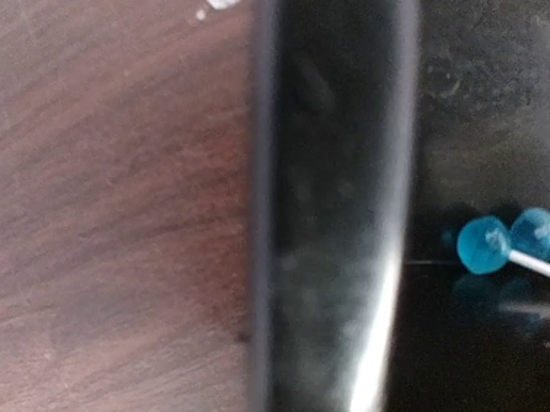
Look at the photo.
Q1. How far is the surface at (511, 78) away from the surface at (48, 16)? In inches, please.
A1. 5.0 inches

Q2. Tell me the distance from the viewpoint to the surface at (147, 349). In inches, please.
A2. 4.4 inches

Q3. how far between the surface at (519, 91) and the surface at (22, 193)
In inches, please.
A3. 5.6 inches

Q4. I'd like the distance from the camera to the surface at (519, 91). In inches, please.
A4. 3.8 inches

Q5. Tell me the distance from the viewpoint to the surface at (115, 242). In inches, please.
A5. 4.2 inches

